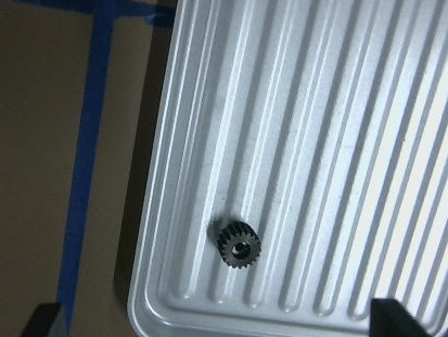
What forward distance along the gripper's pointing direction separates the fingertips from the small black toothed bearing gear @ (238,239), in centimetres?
9.2 centimetres

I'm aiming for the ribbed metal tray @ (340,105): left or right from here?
right

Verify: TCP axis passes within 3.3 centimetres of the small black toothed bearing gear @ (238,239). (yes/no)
yes

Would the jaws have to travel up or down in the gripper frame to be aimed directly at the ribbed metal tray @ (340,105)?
up

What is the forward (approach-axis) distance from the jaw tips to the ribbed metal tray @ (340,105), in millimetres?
97 millimetres

